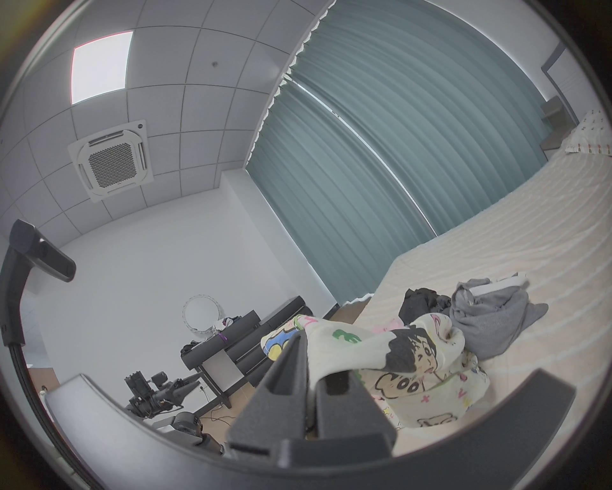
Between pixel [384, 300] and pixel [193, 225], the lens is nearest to pixel [384, 300].
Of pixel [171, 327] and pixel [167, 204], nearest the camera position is pixel [171, 327].
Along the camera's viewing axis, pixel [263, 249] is 2.43 metres out.
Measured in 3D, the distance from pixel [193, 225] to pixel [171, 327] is 1.50 metres.
